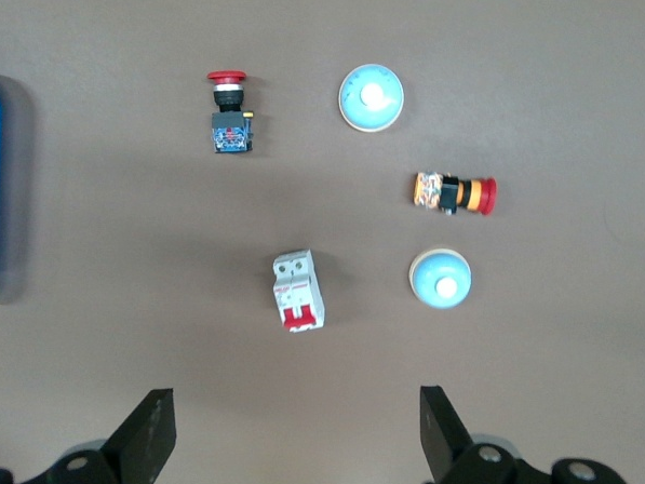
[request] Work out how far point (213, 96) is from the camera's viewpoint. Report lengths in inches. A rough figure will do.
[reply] The camera is 17 in from point (213, 96).
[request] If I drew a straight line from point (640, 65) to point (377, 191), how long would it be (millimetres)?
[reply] It's about 276 mm.
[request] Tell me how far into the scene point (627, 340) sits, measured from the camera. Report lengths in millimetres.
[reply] About 457 mm from the camera.
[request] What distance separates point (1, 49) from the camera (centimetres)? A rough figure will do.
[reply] Looks like 44 cm.
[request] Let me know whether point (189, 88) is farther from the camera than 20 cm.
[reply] yes
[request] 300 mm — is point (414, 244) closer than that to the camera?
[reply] no
